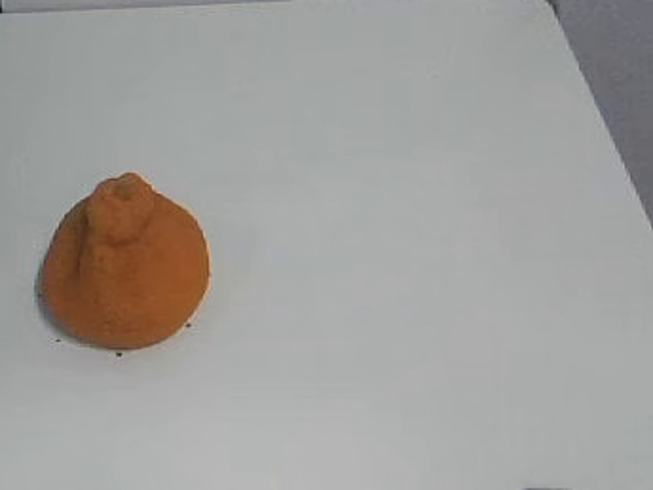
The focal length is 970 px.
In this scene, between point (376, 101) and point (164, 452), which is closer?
point (164, 452)

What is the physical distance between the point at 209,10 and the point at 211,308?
30.0 cm

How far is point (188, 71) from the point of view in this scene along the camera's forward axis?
2.127 ft

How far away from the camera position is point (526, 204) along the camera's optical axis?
555 millimetres

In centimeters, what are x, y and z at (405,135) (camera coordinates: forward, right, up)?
(59.9, 4.7, 6.6)

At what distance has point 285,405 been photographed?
44.3cm

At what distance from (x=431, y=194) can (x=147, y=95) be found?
0.199m

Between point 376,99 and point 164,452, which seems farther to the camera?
point 376,99

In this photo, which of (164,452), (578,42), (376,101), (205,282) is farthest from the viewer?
(578,42)

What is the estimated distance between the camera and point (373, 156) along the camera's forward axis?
1.916 ft

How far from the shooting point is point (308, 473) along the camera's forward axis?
16.37 inches

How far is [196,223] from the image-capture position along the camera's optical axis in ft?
1.629

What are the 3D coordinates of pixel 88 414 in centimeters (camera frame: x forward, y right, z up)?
(43.4, -10.9, -7.8)

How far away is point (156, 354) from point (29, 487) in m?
0.090

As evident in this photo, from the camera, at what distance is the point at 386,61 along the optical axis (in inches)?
25.99

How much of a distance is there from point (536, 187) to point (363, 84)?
13.9 cm

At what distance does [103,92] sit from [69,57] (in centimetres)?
5.1

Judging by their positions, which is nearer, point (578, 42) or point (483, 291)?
point (483, 291)

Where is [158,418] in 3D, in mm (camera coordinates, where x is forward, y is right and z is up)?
(435, -76, -79)

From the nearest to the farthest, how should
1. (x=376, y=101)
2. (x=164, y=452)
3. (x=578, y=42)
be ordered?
(x=164, y=452), (x=376, y=101), (x=578, y=42)

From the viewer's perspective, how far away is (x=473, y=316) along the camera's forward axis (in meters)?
0.489

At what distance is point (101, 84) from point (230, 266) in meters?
0.197

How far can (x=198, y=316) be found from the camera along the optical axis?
483 millimetres
